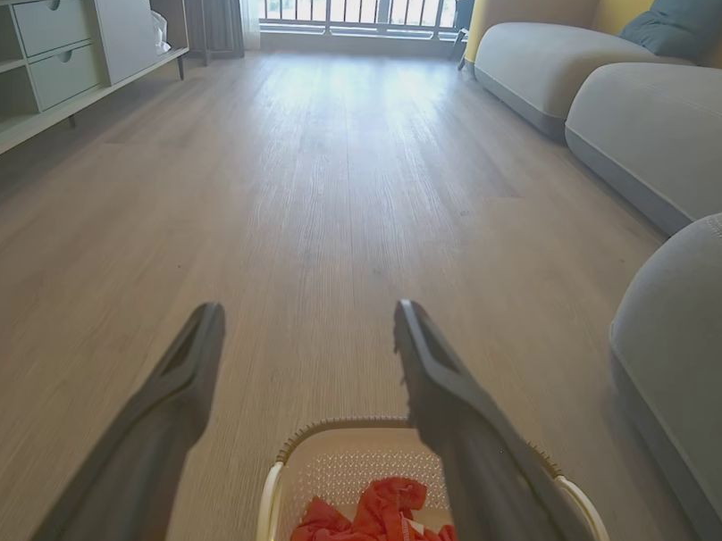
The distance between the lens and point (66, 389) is 0.65 m.
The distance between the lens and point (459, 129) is 1.85 m.
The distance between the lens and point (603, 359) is 0.83 m.
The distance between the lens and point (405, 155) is 1.56 m.
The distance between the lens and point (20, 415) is 0.61 m.
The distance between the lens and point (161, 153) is 1.44 m.
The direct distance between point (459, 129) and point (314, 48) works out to 1.88 m.
